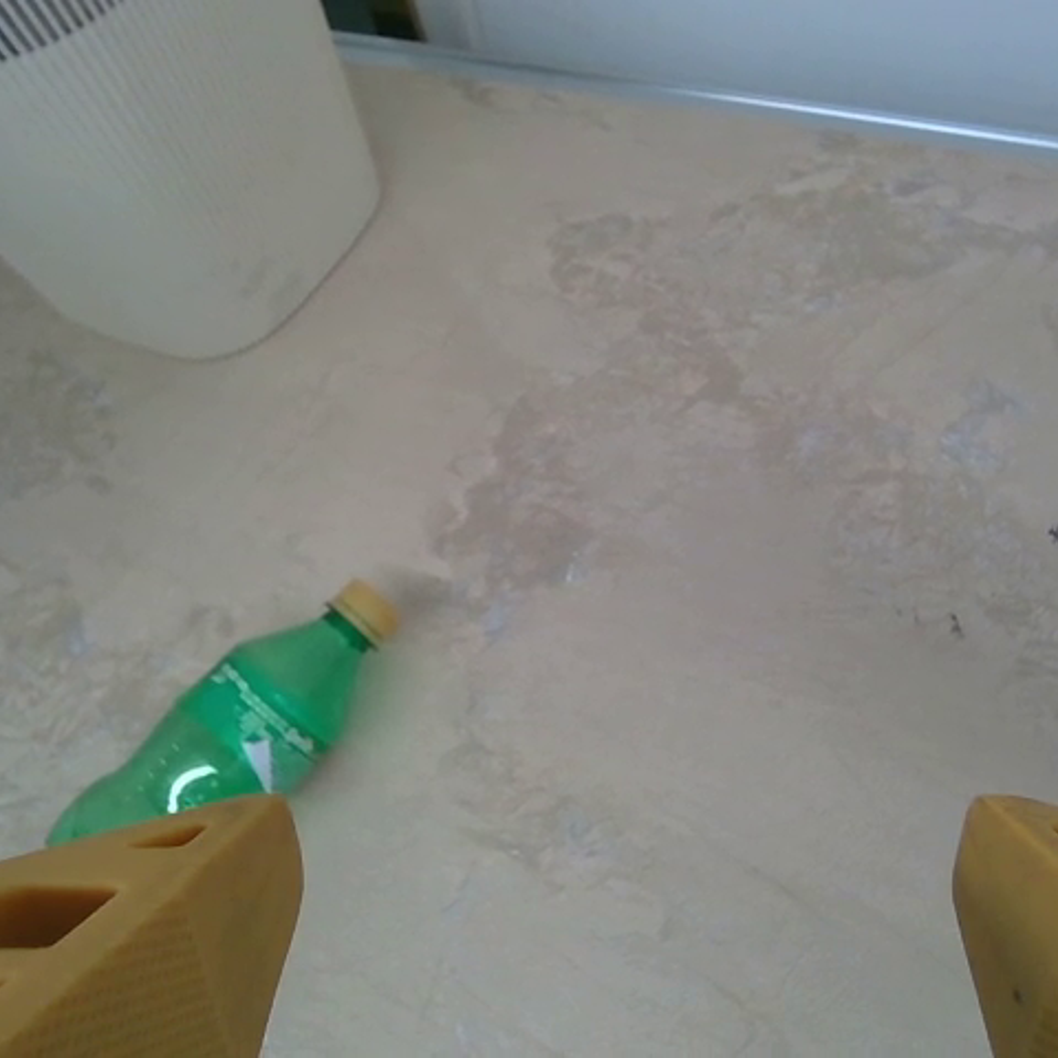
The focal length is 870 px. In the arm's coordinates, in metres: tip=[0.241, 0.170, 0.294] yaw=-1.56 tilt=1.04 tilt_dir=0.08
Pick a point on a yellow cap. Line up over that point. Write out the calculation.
Yellow cap: at (358, 600)
Where the gripper would land: (719, 1006)
Offset right in the image ≈ -0.152 m
Offset up in the image ≈ 0.161 m
Image right, in the arm's axes = (cos(yaw), sin(yaw)) = (cos(-1.56), sin(-1.56)) = (0.011, -1.000)
Image up, in the arm's axes = (-sin(yaw), cos(yaw)) = (1.000, 0.011)
Move = offset right × image right + offset up × image up = -0.152 × (0.011, -1.000) + 0.161 × (1.000, 0.011) = (0.159, 0.154) m
New position = tip + move = (0.241, 0.170) + (0.159, 0.154) = (0.400, 0.324) m
Distance to move = √(0.159² + 0.154²) = 0.221 m
Lined up before moving (within 0.02 m)? 0.221 ≥ 0.02, so no
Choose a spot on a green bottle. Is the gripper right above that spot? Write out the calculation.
Green bottle: at (252, 728)
Where the gripper would land: (719, 1006)
Offset right in the image ≈ -0.182 m
Offset up in the image ≈ 0.097 m
Image right, in the arm's axes = (cos(yaw), sin(yaw)) = (cos(-1.56), sin(-1.56)) = (0.011, -1.000)
Image up, in the arm's axes = (-sin(yaw), cos(yaw)) = (1.000, 0.011)
Move = offset right × image right + offset up × image up = -0.182 × (0.011, -1.000) + 0.097 × (1.000, 0.011) = (0.095, 0.183) m
New position = tip + move = (0.241, 0.170) + (0.095, 0.183) = (0.336, 0.353) m
Distance to move = √(0.095² + 0.183²) = 0.206 m
Lined up (within 0.02 m)? 0.206 ≥ 0.02, so no
